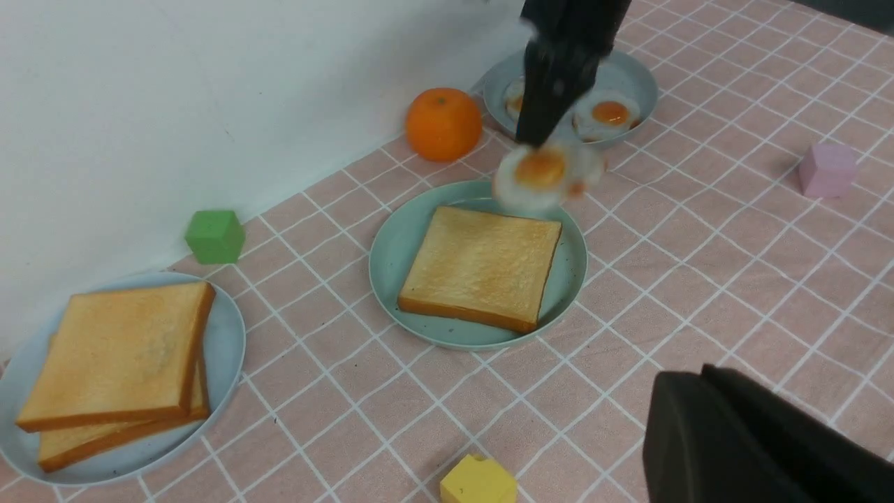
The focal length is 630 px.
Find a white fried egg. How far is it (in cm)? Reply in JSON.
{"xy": [606, 110], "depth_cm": 69.7}
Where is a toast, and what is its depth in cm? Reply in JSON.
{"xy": [479, 271], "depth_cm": 53.4}
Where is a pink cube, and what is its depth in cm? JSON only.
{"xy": [827, 170], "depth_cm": 58.2}
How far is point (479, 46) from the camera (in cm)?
71.1
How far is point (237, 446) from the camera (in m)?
0.472
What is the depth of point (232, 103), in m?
0.555
